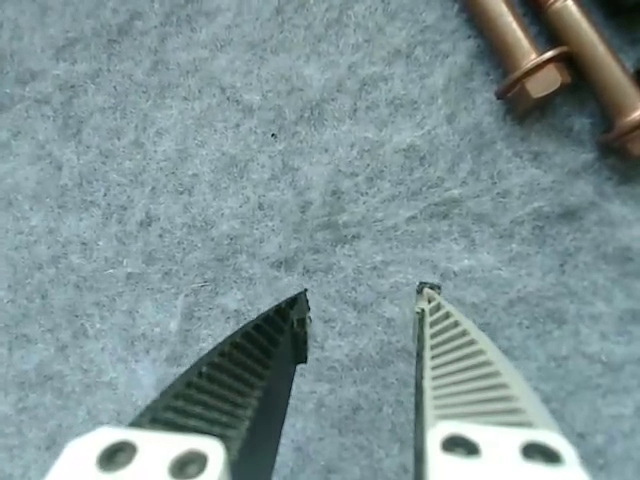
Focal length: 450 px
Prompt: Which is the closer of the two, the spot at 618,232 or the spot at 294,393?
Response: The spot at 618,232

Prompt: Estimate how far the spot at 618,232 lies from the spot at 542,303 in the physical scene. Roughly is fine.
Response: 3 centimetres

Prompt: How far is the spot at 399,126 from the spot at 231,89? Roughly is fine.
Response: 6 centimetres

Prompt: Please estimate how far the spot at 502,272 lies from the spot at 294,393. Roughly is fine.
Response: 8 centimetres

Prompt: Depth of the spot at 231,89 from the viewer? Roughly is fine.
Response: 15 centimetres

